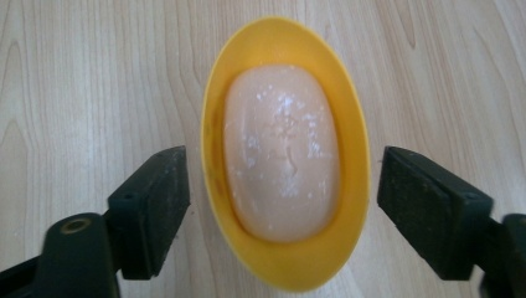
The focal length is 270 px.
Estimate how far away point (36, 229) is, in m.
0.171
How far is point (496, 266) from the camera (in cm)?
6.2
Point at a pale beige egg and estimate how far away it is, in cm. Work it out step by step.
Pixel: (282, 157)
Endpoints: (272, 64), (290, 241)
Apparent span = sqrt((290 - 272)^2 + (241 - 64)^2) = 178 px
Actual span: about 8.9 cm
Distance = focal length * actual span / apparent span = 270 * 8.9 / 178 = 13.5 cm
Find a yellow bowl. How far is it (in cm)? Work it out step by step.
Pixel: (297, 265)
Endpoints: (202, 154), (367, 154)
Apparent span = 367 - 202 = 165 px
Actual span: about 7.5 cm
Distance = focal length * actual span / apparent span = 270 * 7.5 / 165 = 12.3 cm
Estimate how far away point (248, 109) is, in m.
0.131
